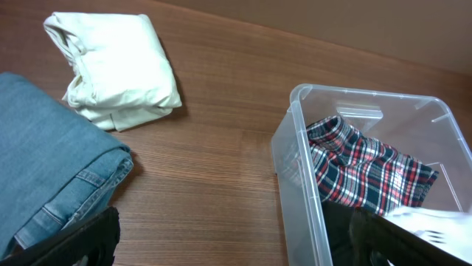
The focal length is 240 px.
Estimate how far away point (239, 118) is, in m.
0.440
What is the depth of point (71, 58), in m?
0.362
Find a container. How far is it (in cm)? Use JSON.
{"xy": [407, 120], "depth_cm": 42.1}
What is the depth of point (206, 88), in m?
0.452
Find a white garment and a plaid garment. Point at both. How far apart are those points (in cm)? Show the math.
White garment: pixel (122, 92), depth ≈ 33.4 cm
Plaid garment: pixel (371, 177), depth ≈ 37.7 cm
Difference across the image ≈ 39.5 cm
Depth difference = 37.7 − 33.4 = 4.3 cm
Distance = √(difference across the image² + depth difference²) = √(39.5² + 4.3²) = 39.7 cm
